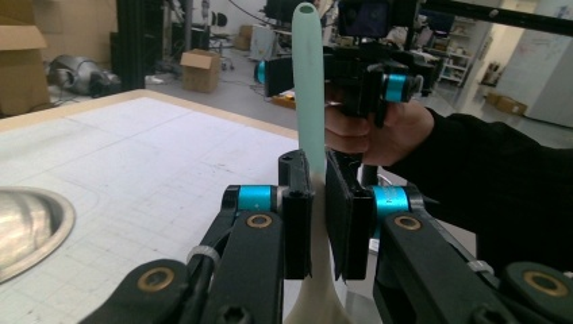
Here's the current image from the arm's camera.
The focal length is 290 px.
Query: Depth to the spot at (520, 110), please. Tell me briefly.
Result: 4.31 m.
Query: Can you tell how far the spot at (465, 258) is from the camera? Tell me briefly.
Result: Approximately 0.06 m.
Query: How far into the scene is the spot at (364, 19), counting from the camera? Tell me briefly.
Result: Maybe 0.24 m.
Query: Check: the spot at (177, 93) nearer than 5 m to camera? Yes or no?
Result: Yes.
